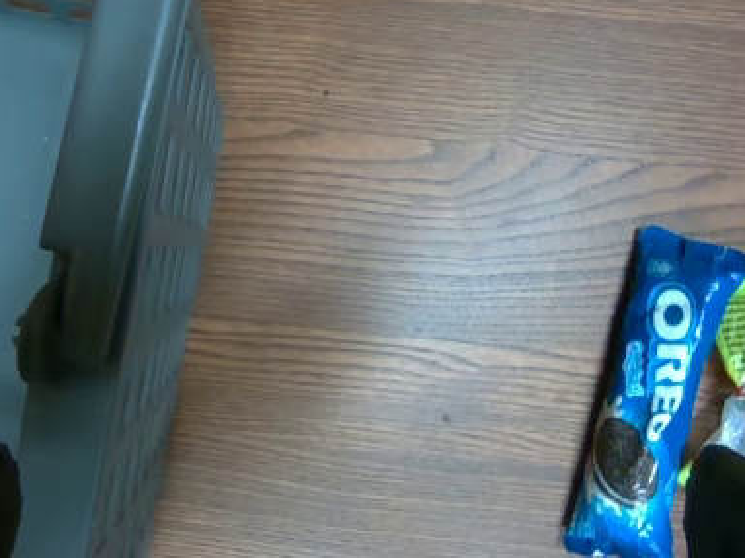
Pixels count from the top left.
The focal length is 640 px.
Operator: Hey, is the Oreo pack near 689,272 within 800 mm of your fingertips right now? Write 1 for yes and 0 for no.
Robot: 1
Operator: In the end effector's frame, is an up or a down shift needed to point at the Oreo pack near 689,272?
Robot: down
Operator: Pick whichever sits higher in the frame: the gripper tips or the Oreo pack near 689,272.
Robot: the Oreo pack near 689,272
